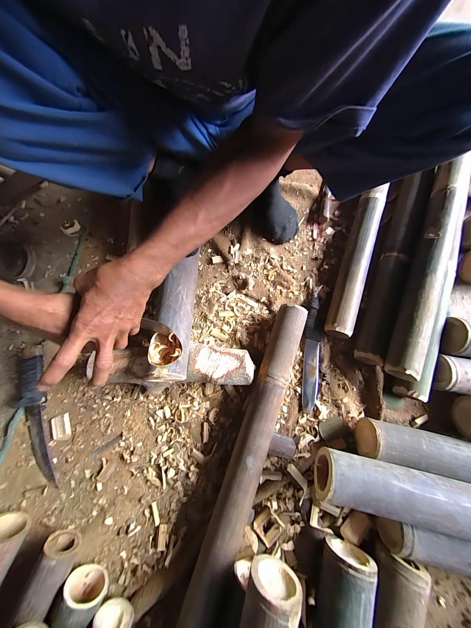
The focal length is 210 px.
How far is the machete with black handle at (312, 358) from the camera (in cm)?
48.1
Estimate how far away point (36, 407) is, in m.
0.424
